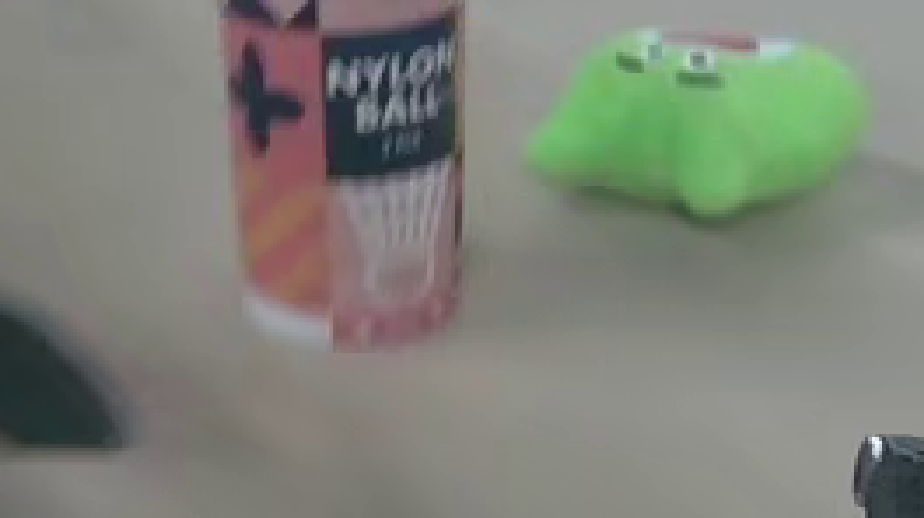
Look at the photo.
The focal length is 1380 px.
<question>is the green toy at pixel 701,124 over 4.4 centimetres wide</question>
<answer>yes</answer>
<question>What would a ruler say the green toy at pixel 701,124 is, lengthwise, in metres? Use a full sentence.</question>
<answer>Along its longest axis, the green toy at pixel 701,124 measures 0.090 metres.</answer>
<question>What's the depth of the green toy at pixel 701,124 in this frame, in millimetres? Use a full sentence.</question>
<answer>The estimated depth of the green toy at pixel 701,124 from the camera is 410 millimetres.</answer>
